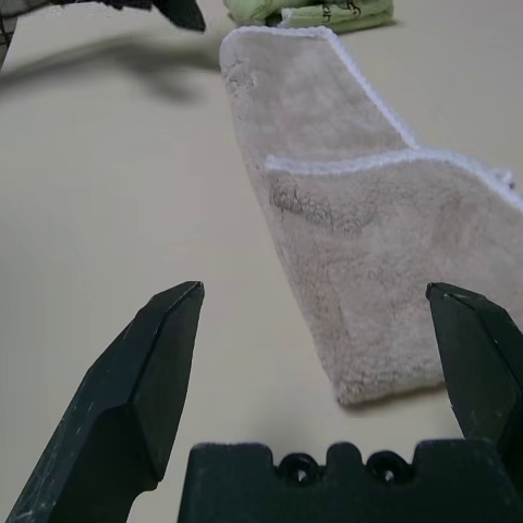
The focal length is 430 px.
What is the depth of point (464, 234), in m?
0.223
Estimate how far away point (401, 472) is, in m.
0.063
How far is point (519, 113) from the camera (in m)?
0.343
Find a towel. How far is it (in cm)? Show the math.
Pixel: (351, 15)
Edge pixels: (232, 16), (391, 16)
Size in the image = 391 - 232 = 159 px
Physical size: about 18.1 cm
Distance from the camera = focal length * physical size / size in the image = 430 * 18.1 / 159 = 48.9 cm
